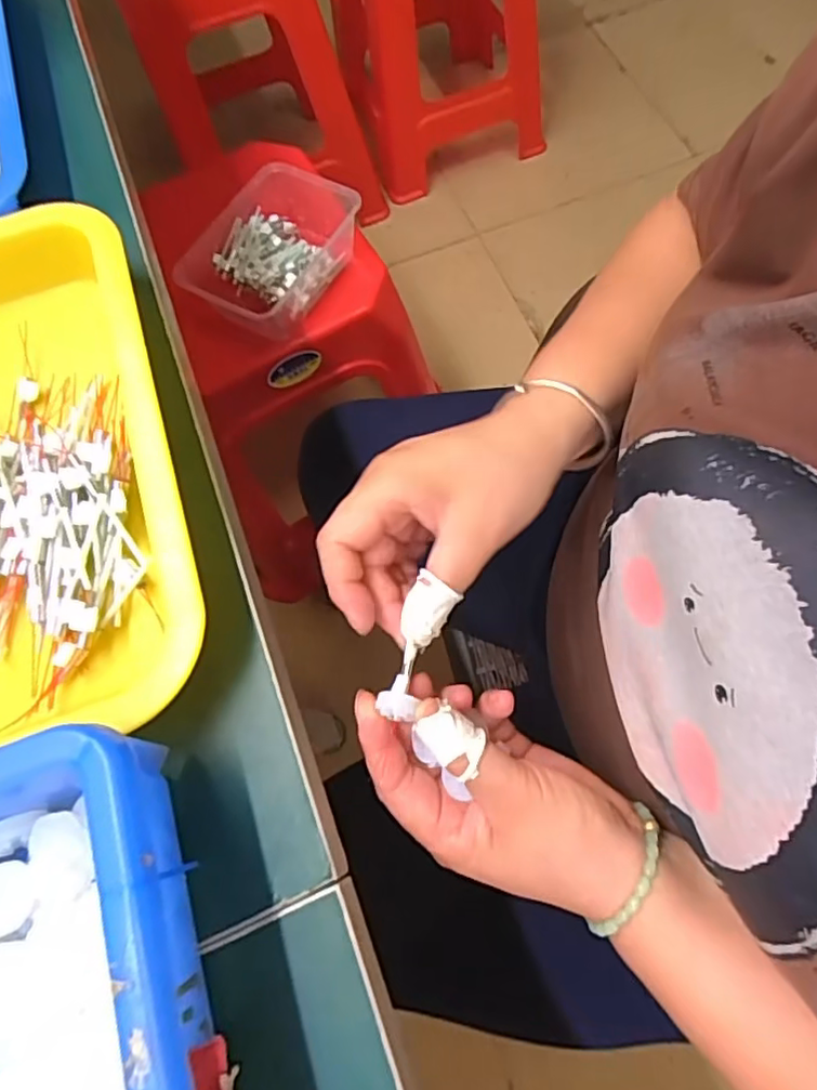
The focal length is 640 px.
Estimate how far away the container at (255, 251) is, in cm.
62.7
